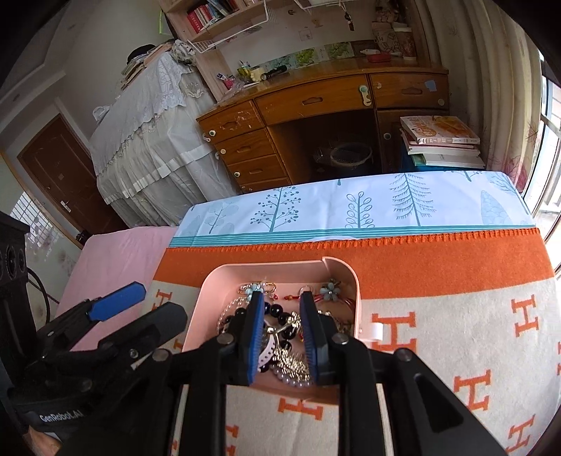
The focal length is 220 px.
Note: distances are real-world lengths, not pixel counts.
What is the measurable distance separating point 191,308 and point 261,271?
0.437ft

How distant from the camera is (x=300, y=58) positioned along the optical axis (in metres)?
0.93

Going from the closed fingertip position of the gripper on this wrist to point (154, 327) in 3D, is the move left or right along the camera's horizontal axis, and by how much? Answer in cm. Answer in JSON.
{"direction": "left", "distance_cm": 6.5}

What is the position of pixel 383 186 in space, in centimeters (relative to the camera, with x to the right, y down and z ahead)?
(15.2, -8.2, 28.6)

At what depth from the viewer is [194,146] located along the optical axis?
1.05m

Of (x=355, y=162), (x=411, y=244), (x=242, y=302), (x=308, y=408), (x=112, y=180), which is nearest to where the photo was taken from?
(x=308, y=408)

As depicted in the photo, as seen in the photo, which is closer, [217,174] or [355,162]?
[355,162]

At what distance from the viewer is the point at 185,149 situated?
3.325 ft

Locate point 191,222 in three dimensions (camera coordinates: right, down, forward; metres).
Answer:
(-0.188, -0.039, 0.420)

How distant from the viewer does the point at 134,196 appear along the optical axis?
4.434 feet

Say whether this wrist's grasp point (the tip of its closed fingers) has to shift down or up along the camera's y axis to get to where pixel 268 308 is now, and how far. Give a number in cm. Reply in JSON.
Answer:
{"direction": "down", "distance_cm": 3.6}

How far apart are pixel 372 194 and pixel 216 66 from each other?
1.31 metres

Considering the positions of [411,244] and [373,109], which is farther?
[373,109]

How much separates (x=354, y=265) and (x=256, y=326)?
0.565 ft

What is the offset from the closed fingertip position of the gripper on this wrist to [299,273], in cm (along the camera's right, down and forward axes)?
(1.8, -0.3, 9.5)

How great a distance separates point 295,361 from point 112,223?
333.2 cm

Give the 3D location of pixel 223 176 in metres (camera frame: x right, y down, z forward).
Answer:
(-0.366, -0.415, 1.290)

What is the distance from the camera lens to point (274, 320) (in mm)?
222

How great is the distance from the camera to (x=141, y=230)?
79.9cm

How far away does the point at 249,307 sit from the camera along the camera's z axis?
102 millimetres

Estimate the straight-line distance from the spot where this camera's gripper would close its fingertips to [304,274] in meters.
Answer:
0.10

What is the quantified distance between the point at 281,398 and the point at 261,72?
1.40 meters

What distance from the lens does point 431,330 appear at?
6.12 inches

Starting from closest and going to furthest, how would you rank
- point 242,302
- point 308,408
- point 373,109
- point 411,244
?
point 308,408
point 411,244
point 242,302
point 373,109

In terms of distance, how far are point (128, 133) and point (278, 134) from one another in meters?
1.04

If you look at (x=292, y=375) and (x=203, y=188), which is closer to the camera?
(x=292, y=375)

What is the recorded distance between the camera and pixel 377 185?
29.1 centimetres
